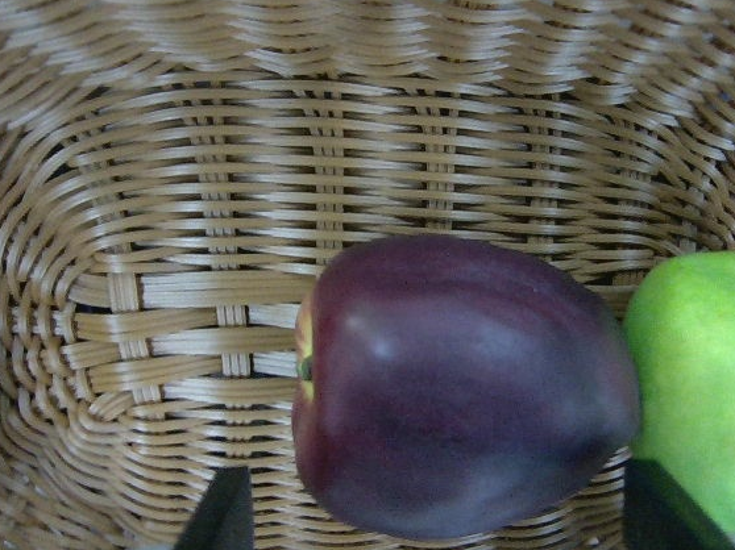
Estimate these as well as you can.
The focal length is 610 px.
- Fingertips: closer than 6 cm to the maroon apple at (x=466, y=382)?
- Yes.
